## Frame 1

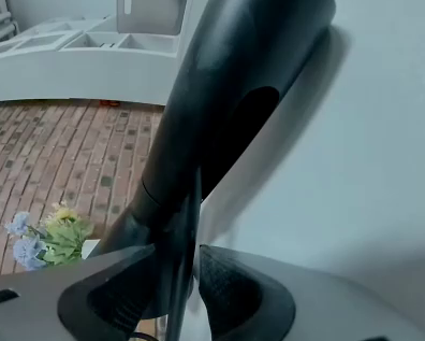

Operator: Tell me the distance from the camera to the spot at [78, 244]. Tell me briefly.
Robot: Close to 10.3 inches.
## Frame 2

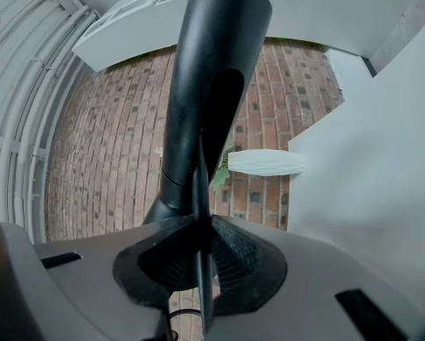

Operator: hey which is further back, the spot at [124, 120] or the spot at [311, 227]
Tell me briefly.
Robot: The spot at [124, 120] lies farther out.
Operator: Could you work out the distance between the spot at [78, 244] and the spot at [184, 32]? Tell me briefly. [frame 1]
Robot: 28.8 inches or so.
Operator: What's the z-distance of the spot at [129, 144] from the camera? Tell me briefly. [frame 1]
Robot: Approximately 24.0 inches.
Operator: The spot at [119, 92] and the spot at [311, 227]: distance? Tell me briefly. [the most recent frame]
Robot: Estimated: 41.7 inches.
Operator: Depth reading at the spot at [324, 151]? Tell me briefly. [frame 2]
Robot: 9.1 inches.
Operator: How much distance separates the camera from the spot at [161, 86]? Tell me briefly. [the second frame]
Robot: About 22.1 inches.
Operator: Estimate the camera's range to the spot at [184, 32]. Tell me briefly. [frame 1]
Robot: Depth: 18.7 inches.
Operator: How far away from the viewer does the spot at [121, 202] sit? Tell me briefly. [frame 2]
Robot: Roughly 21.0 inches from the viewpoint.
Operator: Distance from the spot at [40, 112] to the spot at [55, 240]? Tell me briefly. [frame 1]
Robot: Straight line: 30.3 inches.
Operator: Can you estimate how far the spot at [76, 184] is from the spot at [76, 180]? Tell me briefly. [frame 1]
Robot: Roughly 0.7 inches.
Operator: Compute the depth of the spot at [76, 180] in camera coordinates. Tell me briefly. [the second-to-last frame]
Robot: Approximately 17.6 inches.
